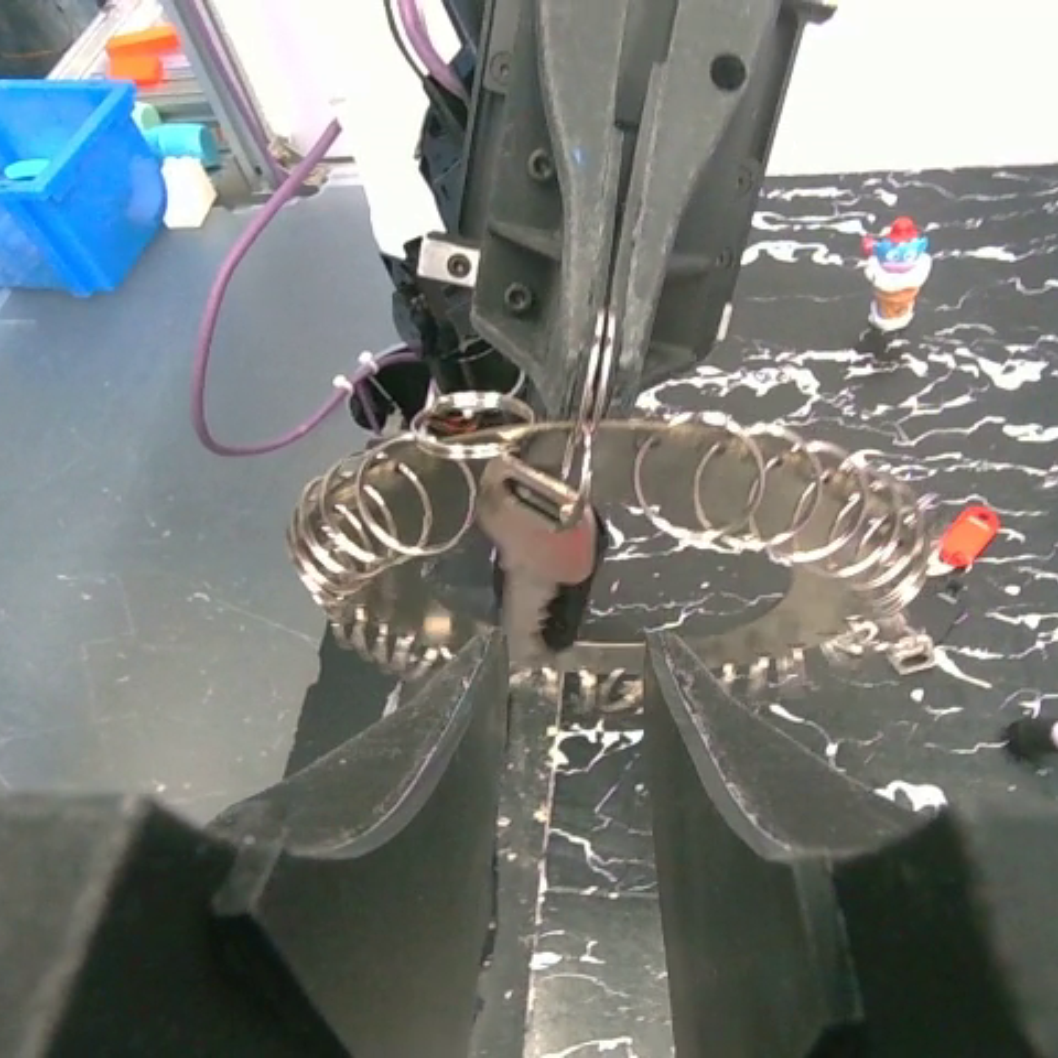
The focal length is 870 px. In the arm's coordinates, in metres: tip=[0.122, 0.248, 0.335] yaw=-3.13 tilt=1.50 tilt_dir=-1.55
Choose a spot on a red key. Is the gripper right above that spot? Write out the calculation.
Red key: at (970, 534)
Going straight down, the gripper lands at: (642, 978)
Error right in the image ~ 0.205 m
Error up in the image ~ 0.236 m
Image right, in the arm's axes = (cos(yaw), sin(yaw)) = (cos(-3.13), sin(-3.13)) = (-1.000, -0.012)
Image up, in the arm's axes = (-sin(yaw), cos(yaw)) = (0.012, -1.000)
Move = error right * image right + error up * image up = 0.205 * (-1.000, -0.012) + 0.236 * (0.012, -1.000) = (-0.202, -0.238) m
Target = tip + move = (0.122, 0.248) + (-0.202, -0.238) = (-0.080, 0.010) m
Length of the move = sqrt((-0.202)**2 + (-0.238)**2) = 0.312 m
Lined up (within 0.02 m)? 0.312 >= 0.02, so no
